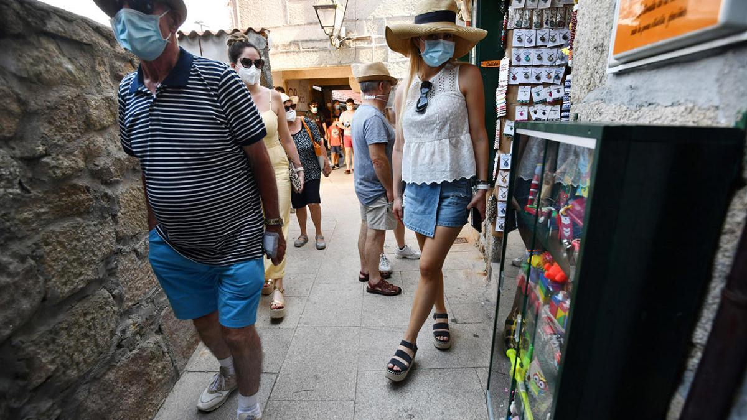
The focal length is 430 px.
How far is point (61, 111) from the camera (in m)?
1.246
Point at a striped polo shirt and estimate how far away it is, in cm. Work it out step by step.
Location: (197, 158)
Opposite edges: (180, 48), (227, 264)
Size in pixels = √((227 − 180)² + (264 − 48)²) = 221 px
Actual size ≈ 64.9 cm
Depth = focal length × actual size / size in pixels = 430 × 64.9 / 221 = 126.3 cm
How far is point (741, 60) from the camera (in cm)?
72.7
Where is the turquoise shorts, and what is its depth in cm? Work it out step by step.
Location: (208, 285)
Opposite edges: (148, 257), (258, 303)
Size in pixels = √((258 − 148)² + (303 − 257)²) = 119 px
Actual size ≈ 39.1 cm
Depth = focal length × actual size / size in pixels = 430 × 39.1 / 119 = 141.3 cm
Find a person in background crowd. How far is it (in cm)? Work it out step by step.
Location: (274, 147)
Opposite edges: (245, 35), (283, 315)
Size in pixels = √((283 − 245)² + (315 − 35)²) = 283 px
Actual size ≈ 139.4 cm
Depth = focal length × actual size / size in pixels = 430 × 139.4 / 283 = 211.8 cm
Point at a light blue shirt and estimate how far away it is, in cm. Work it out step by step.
Location: (361, 140)
Opposite edges: (367, 205), (370, 105)
Size in pixels = √((370 − 367)² + (205 − 105)²) = 100 px
Actual size ≈ 50.7 cm
Depth = focal length × actual size / size in pixels = 430 × 50.7 / 100 = 218.0 cm
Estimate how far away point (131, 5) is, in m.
1.171
